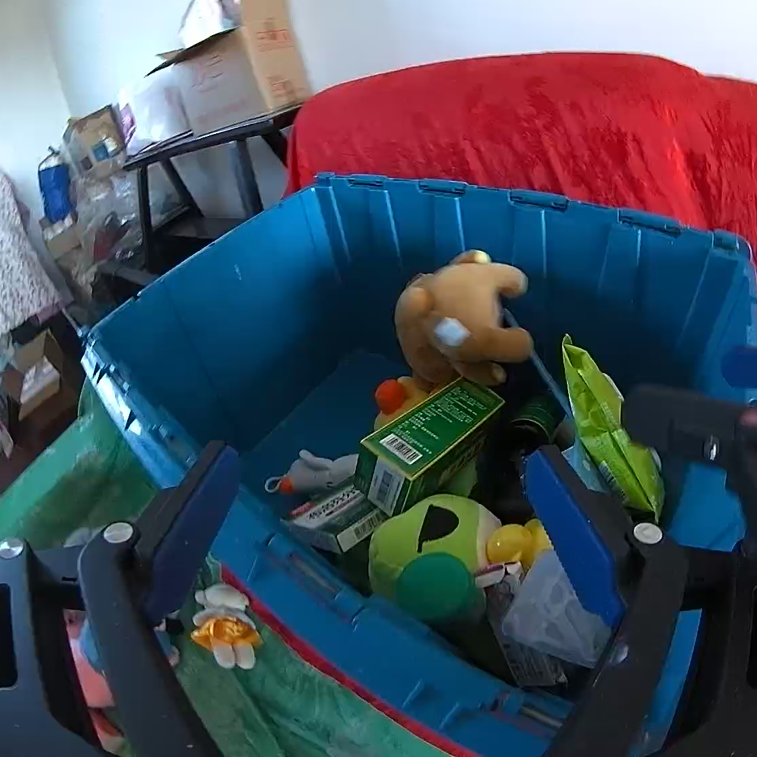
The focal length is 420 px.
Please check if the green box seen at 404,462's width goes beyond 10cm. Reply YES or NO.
NO

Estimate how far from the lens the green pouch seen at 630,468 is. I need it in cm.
26cm.

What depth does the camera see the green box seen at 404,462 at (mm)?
298mm, roughly.

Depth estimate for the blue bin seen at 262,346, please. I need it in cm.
It's 56cm away.

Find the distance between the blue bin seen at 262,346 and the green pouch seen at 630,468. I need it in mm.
Straight line: 468mm.

